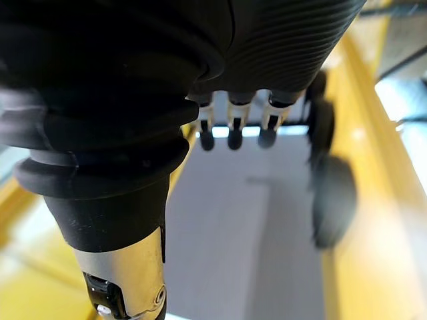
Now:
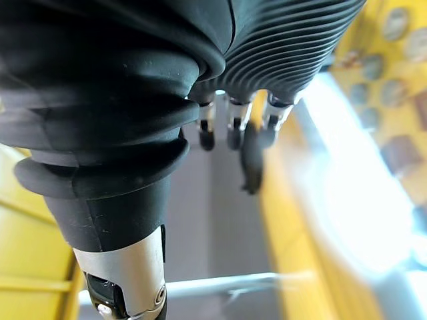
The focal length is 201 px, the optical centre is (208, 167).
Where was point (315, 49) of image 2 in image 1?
on the gripper
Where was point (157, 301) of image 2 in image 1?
on the gripper
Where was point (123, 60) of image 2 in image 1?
on the gripper
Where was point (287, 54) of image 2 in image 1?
on the gripper
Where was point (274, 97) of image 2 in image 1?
on the gripper
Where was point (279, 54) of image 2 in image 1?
on the gripper
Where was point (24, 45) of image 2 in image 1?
on the gripper
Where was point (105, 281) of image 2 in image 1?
on the gripper
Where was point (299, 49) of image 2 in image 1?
on the gripper
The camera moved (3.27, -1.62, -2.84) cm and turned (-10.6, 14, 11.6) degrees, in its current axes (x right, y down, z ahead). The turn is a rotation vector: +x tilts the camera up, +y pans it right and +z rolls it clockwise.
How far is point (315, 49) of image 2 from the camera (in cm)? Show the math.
In image 1: it moves with the camera, so can't triangulate
Estimated depth ~ 7.7 cm
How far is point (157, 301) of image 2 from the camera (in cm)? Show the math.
In image 1: it moves with the camera, so can't triangulate
Estimated depth ~ 10.5 cm
